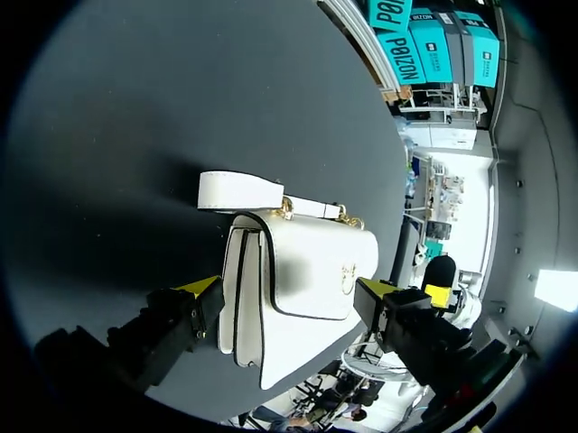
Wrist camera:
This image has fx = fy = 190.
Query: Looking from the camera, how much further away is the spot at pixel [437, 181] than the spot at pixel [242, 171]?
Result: 3.643 m.
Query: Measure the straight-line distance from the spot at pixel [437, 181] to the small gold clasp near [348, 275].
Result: 5.317 m.
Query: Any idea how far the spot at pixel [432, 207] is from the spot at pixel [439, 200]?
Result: 0.328 m.
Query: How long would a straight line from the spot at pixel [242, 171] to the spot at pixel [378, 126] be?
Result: 0.381 m.
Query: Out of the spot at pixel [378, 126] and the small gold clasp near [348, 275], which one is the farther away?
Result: The spot at pixel [378, 126].
